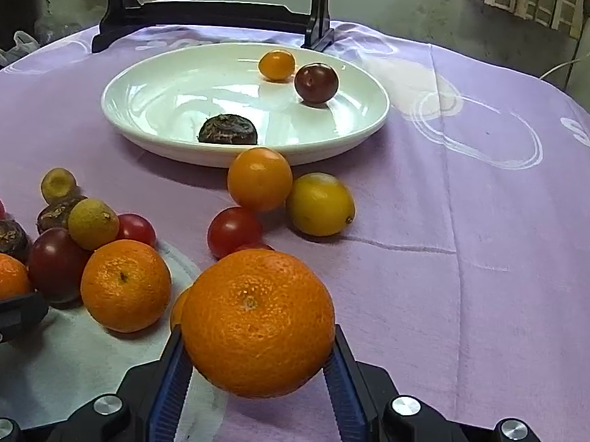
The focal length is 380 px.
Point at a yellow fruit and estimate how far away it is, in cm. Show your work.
Position in the image: (319, 202)
Edges: (286, 204), (354, 204)
Span in the image = 354 - 286 = 68 px
Real span ~ 3.9 cm
Depth = focal length * real span / span in the image = 380 * 3.9 / 68 = 21.8 cm
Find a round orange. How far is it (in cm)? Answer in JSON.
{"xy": [258, 318], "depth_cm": 9.9}
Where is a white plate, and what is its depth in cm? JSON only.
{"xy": [159, 103], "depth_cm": 33.9}
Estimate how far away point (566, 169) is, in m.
0.281
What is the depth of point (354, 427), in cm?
7.7
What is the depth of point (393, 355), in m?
0.168
